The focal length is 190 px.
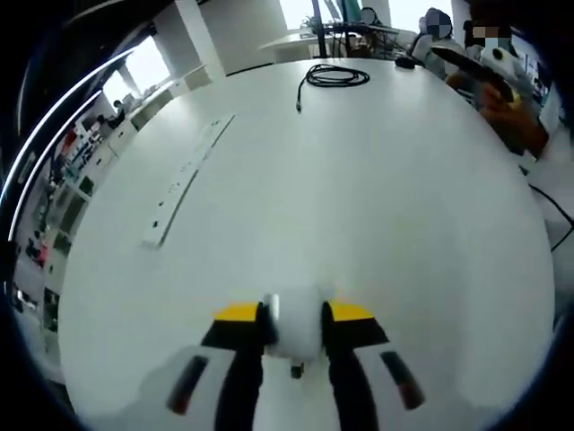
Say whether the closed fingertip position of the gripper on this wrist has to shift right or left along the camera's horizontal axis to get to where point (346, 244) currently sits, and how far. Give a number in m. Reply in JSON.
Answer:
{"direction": "right", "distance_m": 0.050}

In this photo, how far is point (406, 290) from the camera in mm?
120

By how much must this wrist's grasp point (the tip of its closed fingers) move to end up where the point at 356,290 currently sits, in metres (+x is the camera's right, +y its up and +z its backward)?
(0.053, -0.008, -0.007)

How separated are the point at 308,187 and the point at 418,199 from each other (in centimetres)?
11.7

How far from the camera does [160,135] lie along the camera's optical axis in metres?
0.420

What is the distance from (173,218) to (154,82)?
574.4 centimetres

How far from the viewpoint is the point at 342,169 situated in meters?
0.199

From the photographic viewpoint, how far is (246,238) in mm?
177

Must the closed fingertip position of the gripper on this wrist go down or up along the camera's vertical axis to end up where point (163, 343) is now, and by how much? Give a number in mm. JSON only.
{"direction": "down", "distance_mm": 83}

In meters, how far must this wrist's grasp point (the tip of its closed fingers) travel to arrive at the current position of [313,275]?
0.030

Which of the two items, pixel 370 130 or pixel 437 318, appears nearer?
pixel 437 318

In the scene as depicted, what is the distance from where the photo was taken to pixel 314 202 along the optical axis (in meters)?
0.183

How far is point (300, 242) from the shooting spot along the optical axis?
16.3 centimetres

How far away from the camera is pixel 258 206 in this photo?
0.194 metres

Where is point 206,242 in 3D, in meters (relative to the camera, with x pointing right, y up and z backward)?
(-0.088, -0.029, -0.184)

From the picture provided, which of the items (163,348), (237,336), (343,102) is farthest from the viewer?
(343,102)

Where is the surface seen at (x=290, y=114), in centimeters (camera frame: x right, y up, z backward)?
(-0.1, 17.0, -28.9)

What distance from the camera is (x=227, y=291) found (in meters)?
0.151

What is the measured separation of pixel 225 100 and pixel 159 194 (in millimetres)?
324

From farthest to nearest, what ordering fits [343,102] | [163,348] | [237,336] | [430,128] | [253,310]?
[343,102]
[430,128]
[163,348]
[253,310]
[237,336]

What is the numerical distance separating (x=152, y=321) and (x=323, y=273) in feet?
0.633

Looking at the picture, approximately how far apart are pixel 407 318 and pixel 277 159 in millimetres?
218

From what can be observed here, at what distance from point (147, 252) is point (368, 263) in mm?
260

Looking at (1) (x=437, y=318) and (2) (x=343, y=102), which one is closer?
(1) (x=437, y=318)

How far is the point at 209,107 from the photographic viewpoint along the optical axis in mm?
422

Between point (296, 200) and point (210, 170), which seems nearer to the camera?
point (296, 200)

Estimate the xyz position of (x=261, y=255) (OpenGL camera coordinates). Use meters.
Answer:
(-0.026, -0.036, -0.164)
